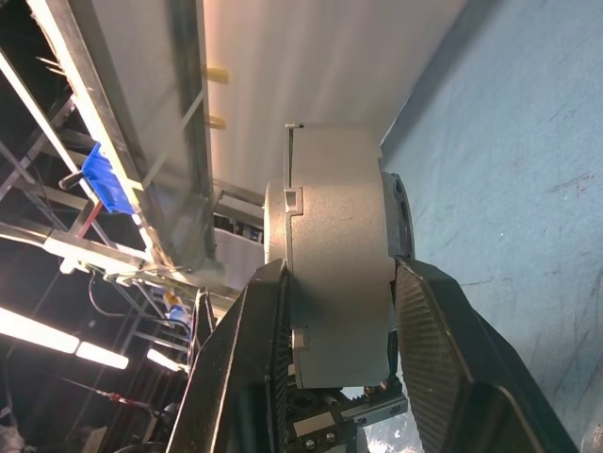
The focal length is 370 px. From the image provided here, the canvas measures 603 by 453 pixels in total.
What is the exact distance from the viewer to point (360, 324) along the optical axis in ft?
0.314

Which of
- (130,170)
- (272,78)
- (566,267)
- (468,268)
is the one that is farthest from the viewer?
(272,78)

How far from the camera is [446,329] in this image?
6.7 cm

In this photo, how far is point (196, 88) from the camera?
2.315ft

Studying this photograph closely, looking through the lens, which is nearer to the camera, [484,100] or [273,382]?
[273,382]

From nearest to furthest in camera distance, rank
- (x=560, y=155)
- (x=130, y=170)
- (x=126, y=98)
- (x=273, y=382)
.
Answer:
(x=273, y=382), (x=560, y=155), (x=126, y=98), (x=130, y=170)

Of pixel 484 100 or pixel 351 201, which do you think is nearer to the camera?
pixel 351 201

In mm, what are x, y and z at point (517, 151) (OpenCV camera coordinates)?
(158, -54, 266)

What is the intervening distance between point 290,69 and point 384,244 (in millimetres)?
685

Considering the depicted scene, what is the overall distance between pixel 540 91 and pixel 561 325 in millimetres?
172

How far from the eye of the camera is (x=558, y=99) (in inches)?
9.45

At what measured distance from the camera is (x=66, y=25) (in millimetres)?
326

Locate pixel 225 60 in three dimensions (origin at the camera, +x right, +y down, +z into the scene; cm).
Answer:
(-13.9, -31.8, 71.3)

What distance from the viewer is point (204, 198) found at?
3.575 ft

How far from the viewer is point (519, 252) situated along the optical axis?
23.2 centimetres

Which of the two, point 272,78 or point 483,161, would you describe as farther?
point 272,78

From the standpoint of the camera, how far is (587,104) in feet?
0.699

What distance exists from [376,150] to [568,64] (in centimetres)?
22.0

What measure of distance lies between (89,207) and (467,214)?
1018mm

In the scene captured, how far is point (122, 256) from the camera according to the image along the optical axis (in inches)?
38.08

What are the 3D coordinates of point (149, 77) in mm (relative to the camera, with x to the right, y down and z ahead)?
(-196, -195, 487)
